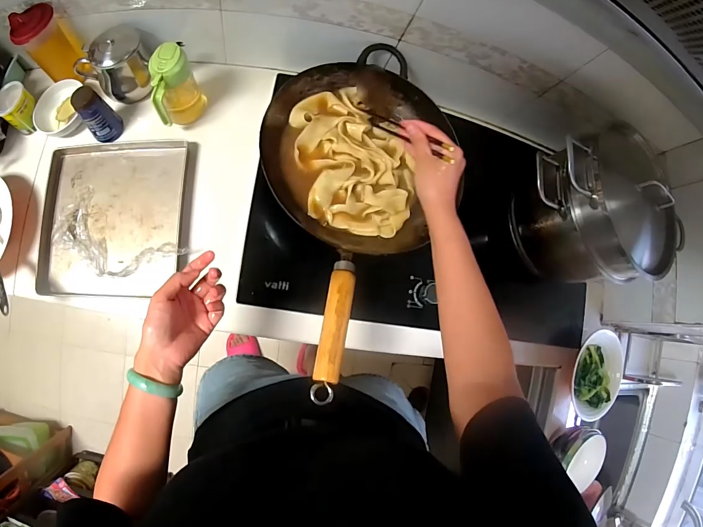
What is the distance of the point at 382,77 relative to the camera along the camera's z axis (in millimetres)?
597

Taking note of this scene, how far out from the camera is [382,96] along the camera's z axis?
605 mm

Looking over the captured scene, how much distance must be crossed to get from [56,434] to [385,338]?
4.604ft

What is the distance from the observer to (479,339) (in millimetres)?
405

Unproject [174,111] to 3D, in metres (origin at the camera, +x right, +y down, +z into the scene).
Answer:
(-0.305, -0.282, 0.585)

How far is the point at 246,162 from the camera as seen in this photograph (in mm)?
632

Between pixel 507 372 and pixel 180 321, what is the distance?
0.374 m

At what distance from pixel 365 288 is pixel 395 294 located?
0.085m

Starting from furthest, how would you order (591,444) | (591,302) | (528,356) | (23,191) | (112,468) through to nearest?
(528,356) → (591,302) → (591,444) → (23,191) → (112,468)

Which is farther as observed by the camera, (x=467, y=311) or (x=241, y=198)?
(x=241, y=198)

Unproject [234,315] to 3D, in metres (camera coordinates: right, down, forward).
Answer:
(-0.193, 0.085, 0.601)

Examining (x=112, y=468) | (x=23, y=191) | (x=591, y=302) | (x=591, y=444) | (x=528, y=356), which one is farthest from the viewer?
(x=528, y=356)

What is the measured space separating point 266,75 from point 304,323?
475 millimetres

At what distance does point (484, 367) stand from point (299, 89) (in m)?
0.484

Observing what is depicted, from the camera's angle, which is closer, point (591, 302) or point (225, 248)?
point (225, 248)

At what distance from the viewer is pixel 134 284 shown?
0.559m

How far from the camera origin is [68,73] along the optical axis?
1.716 ft

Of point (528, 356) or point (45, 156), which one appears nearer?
point (45, 156)

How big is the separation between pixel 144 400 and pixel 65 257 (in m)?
0.398

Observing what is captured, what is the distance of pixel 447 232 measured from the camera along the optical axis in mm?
459

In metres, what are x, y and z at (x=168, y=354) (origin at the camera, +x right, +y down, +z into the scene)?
(-0.193, 0.095, 0.360)

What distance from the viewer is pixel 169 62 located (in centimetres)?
46.0

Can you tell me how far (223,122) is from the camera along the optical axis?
2.104 ft
